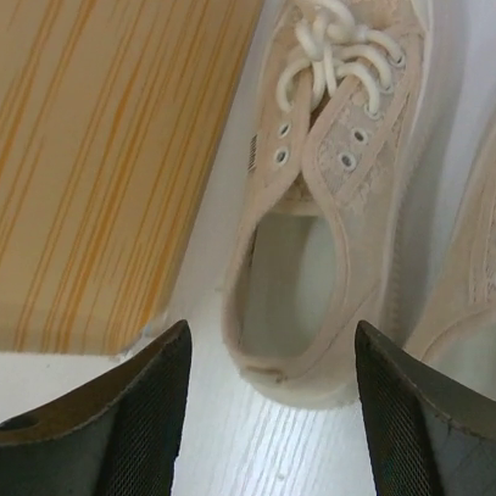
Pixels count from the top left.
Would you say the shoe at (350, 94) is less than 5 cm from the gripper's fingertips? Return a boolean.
False

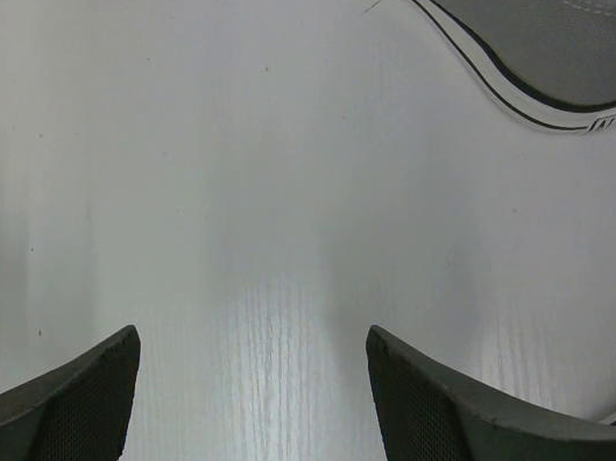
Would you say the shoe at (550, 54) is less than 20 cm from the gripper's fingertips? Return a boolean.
True

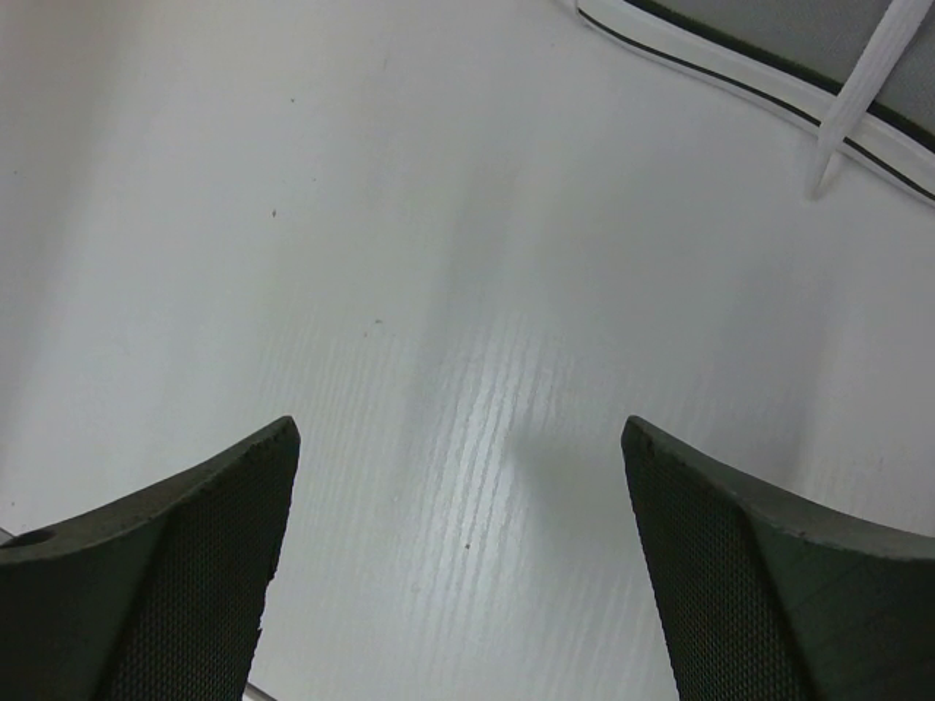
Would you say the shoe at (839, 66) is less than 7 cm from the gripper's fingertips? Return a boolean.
False

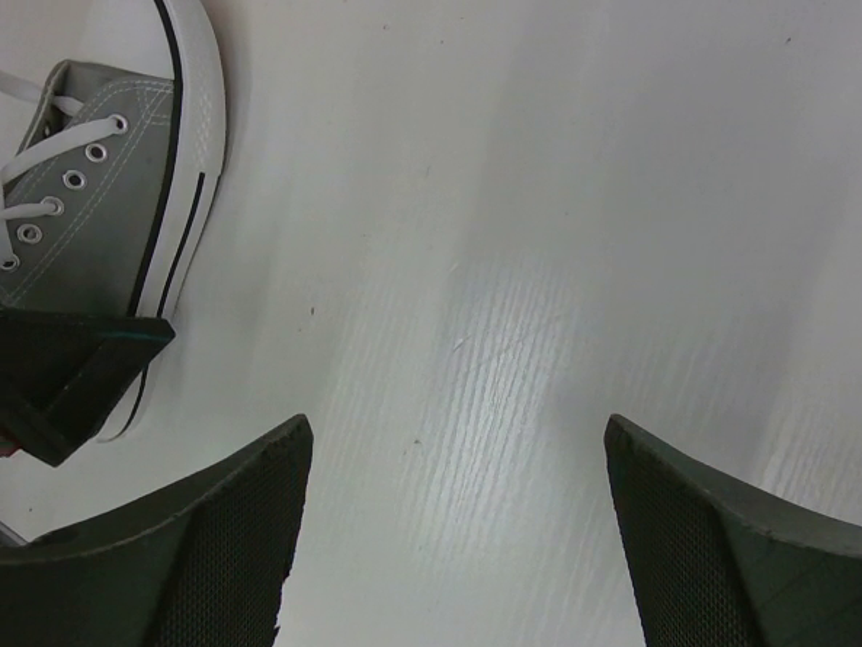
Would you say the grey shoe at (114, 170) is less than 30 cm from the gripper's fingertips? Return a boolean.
True

